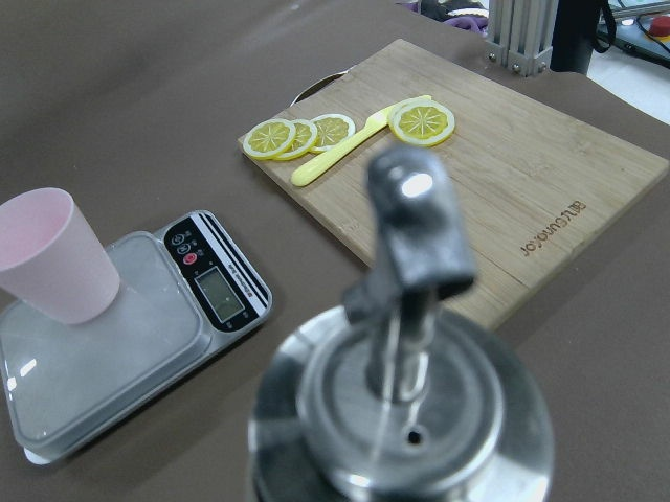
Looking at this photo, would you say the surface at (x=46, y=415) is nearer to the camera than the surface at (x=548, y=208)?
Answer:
yes
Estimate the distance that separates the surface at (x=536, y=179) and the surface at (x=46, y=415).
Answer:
They're about 415 millimetres apart.
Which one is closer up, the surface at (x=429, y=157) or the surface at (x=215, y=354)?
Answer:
The surface at (x=429, y=157) is the nearer one.
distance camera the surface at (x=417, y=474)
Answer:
I'd say 129 millimetres.
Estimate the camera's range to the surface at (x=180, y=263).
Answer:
That's 418 millimetres.
